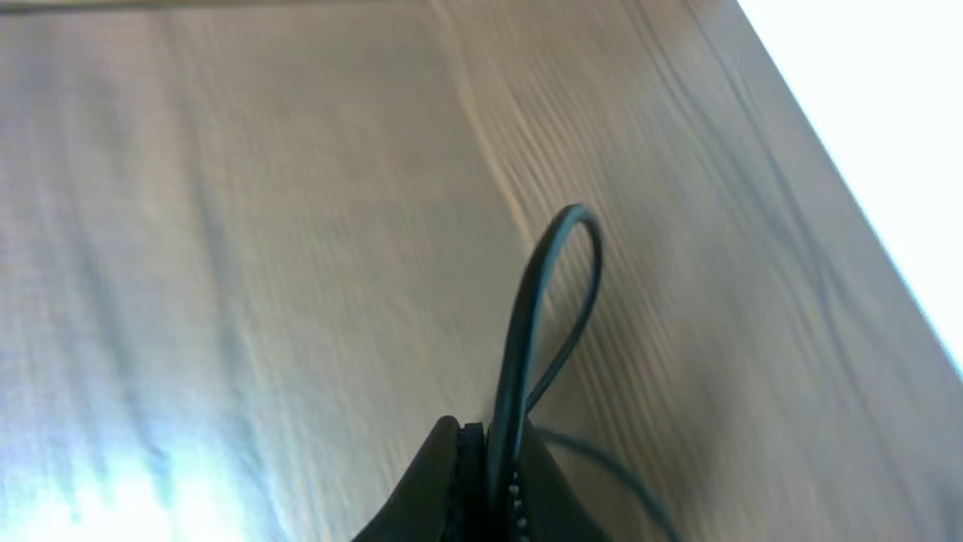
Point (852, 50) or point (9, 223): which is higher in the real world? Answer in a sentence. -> Point (852, 50) is higher.
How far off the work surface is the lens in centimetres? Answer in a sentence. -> The camera is at 29.8 centimeters.
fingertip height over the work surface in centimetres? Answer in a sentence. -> The drop is 20.0 centimeters.
